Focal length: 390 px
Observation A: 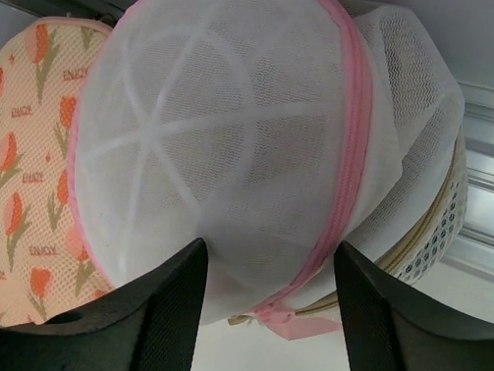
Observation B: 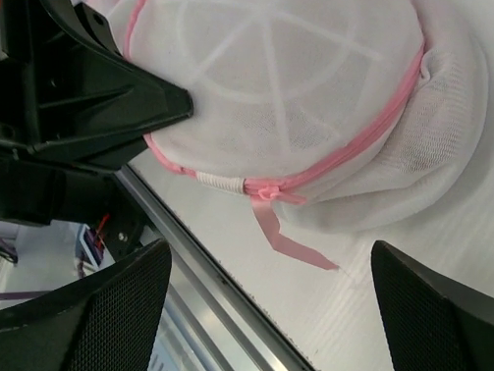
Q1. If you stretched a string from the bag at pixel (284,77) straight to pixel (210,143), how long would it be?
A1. 4.5 centimeters.

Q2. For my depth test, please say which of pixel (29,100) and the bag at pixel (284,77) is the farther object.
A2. Pixel (29,100).

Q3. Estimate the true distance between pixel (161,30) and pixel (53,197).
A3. 30.7 centimeters.

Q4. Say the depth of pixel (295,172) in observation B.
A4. 16.6 centimeters.

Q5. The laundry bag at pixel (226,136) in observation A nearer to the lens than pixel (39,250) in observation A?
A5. Yes.

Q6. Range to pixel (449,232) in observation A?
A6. 16.6 centimeters.

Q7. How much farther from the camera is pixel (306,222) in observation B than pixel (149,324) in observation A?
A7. 17.9 centimeters.

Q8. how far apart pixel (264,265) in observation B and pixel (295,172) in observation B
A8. 15.1 centimeters.

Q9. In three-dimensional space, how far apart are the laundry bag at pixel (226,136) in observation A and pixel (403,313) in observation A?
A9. 8.7 centimeters.

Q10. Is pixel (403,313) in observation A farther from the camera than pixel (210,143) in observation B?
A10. No.

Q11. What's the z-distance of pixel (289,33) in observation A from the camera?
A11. 13.9 centimeters.

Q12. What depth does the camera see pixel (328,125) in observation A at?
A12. 12.8 centimeters.

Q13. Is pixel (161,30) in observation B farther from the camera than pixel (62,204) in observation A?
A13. No.

